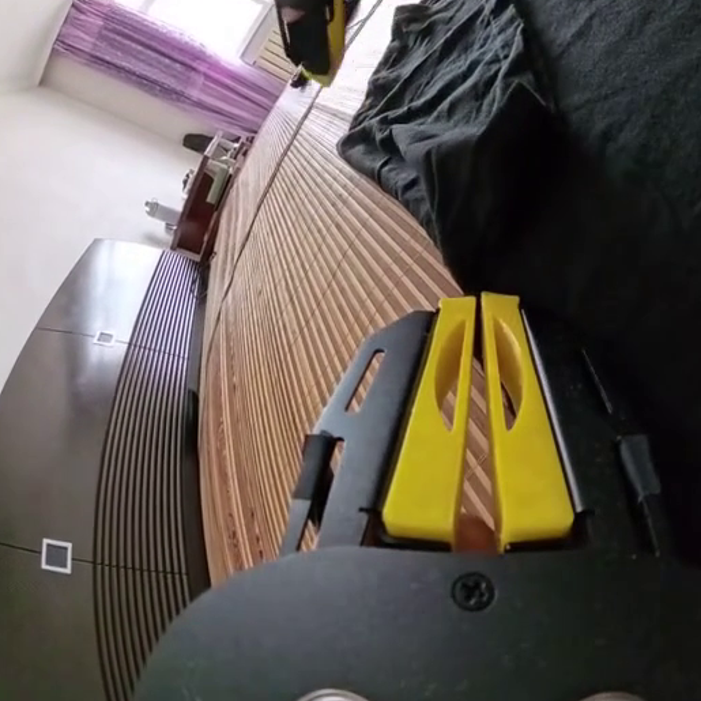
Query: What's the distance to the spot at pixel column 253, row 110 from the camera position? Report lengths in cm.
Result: around 461 cm
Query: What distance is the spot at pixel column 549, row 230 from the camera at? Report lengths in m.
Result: around 0.19 m
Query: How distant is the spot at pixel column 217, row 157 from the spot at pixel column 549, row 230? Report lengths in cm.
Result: around 302 cm
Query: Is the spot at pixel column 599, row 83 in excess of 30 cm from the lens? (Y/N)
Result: N
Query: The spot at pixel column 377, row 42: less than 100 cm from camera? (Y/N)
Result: Y
